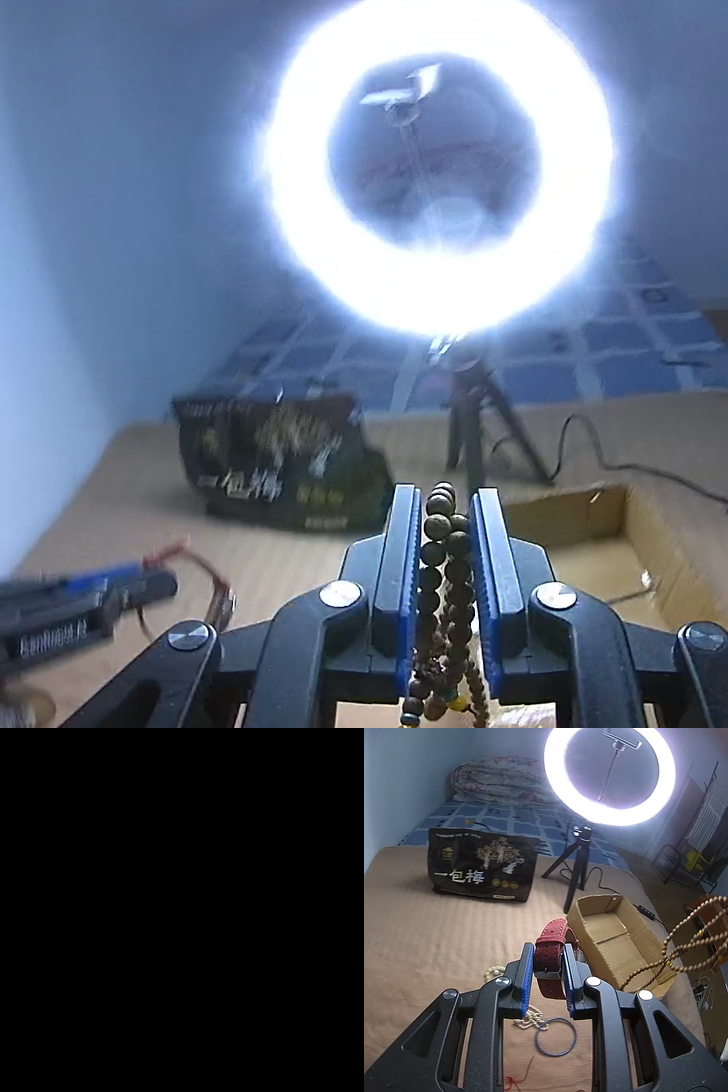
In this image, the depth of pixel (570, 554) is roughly 388mm.
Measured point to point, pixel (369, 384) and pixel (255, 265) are 589mm apart.
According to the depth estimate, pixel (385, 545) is 95mm from the camera.
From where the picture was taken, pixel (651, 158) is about 1312mm away.
